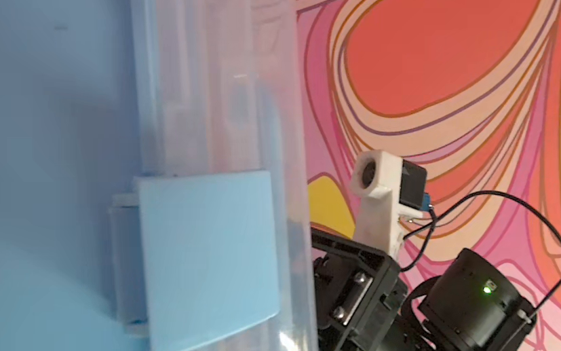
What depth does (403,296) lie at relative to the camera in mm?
264

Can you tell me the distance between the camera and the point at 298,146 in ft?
0.611

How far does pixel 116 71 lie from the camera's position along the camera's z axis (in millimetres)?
143

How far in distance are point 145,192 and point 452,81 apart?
1.717 ft

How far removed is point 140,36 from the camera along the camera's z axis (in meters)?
0.144

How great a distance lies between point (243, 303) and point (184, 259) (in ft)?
0.080

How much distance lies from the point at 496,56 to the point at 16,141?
0.564 m

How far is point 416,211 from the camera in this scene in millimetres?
313

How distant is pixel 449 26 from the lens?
1.876ft

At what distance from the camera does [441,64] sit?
0.571m

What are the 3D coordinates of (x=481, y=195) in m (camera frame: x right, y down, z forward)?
(0.260, 0.024, 0.549)

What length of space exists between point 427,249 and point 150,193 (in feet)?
1.625

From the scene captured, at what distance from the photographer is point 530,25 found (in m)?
0.547

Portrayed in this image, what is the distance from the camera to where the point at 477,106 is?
0.556m

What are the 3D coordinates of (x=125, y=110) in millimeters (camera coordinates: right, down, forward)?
(-42, -18, 144)

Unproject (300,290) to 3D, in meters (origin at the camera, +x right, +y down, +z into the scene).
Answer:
(0.009, 0.041, 0.179)
